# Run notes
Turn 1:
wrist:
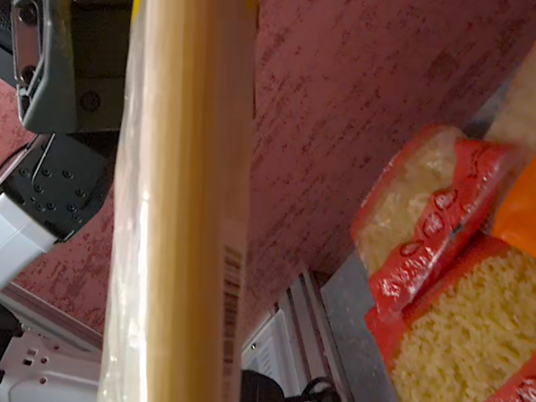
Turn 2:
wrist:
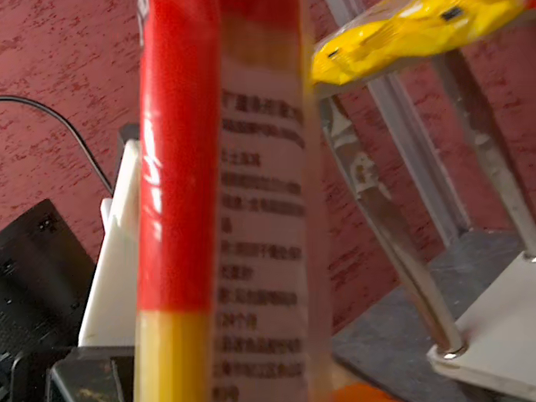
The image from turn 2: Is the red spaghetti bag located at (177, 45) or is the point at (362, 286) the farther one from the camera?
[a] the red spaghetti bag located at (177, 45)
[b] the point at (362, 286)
[b] the point at (362, 286)
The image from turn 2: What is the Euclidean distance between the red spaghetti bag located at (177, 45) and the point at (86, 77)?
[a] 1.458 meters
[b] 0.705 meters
[b] 0.705 meters
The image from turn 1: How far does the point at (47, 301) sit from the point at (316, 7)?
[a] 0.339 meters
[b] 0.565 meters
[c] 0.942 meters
[b] 0.565 meters
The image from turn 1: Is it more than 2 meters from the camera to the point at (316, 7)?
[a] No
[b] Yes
[a] No
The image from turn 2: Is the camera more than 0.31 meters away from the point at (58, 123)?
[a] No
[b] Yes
[b] Yes
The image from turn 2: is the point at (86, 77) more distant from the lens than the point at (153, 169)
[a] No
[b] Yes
[b] Yes
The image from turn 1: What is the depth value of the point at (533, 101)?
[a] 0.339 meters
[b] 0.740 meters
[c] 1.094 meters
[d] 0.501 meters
[d] 0.501 meters
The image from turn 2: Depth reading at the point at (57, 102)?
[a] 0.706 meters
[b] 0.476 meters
[a] 0.706 meters
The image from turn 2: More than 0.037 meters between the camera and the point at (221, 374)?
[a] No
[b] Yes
[b] Yes
